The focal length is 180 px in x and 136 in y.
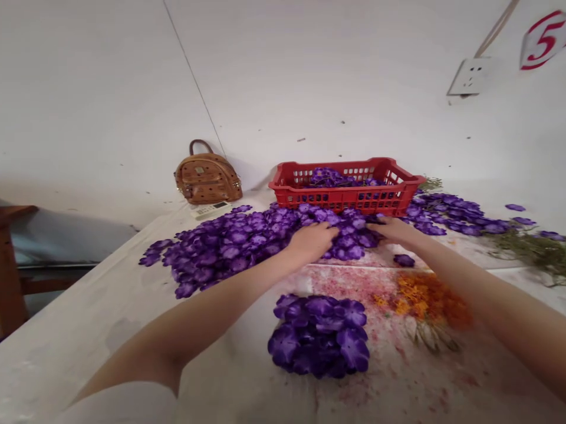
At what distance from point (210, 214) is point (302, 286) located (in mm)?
397

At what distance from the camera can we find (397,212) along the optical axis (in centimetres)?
48.6

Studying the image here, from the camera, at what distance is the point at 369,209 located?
48.5 centimetres

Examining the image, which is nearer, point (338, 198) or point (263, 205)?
point (338, 198)

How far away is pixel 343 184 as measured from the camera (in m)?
0.528

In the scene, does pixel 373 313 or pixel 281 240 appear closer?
pixel 373 313

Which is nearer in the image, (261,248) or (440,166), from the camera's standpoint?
(261,248)

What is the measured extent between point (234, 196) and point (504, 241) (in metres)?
0.717

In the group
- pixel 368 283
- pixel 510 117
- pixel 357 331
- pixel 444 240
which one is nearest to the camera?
pixel 357 331

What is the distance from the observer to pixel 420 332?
0.253 m

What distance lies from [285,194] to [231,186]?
0.853 ft

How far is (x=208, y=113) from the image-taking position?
0.564 meters

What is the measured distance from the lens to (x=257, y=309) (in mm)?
314

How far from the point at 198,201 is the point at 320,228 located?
48.4cm

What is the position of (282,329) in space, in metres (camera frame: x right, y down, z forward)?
(0.001, 0.230, 0.275)

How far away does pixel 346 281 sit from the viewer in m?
0.336

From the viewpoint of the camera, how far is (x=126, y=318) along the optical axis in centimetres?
33.1

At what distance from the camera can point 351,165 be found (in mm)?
633

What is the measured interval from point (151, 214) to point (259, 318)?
880 mm

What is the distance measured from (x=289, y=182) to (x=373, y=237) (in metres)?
0.381

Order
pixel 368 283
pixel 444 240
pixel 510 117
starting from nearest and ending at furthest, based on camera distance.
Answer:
pixel 368 283, pixel 444 240, pixel 510 117

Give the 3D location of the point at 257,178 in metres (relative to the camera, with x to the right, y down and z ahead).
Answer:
(-0.097, -0.174, 0.711)

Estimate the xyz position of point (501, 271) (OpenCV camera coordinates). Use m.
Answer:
(0.405, 0.146, 0.317)
